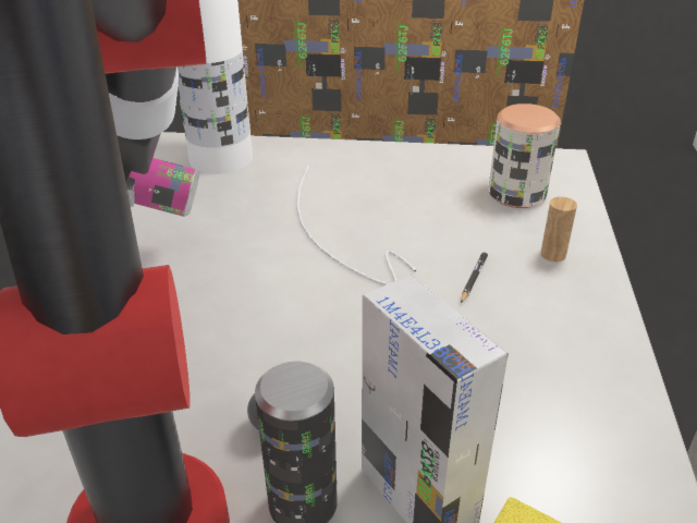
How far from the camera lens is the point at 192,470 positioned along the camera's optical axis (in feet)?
1.789

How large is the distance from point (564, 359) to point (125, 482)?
42.2cm

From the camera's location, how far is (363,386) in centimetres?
52.7

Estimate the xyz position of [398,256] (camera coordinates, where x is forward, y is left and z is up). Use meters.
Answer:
(0.817, -0.056, 0.006)

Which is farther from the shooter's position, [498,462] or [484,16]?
[484,16]

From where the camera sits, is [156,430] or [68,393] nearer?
[68,393]

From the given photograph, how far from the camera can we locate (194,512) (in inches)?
20.31

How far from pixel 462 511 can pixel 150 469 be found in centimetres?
21.7

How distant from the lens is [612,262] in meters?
0.810

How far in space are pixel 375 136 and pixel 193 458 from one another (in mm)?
873

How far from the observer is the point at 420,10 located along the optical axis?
3.867 feet

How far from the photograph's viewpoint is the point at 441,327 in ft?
1.477

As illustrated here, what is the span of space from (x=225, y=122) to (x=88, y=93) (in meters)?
0.594

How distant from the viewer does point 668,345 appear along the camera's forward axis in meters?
1.734

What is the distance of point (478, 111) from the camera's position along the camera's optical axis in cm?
127.3

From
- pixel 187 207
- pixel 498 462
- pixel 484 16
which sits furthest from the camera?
pixel 484 16

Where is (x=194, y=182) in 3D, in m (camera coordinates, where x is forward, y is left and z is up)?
(0.765, 0.163, 0.084)

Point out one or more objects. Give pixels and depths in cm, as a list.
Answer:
- can [523,155]: 85.3 cm
- box [427,403]: 45.3 cm
- cylinder [558,229]: 78.6 cm
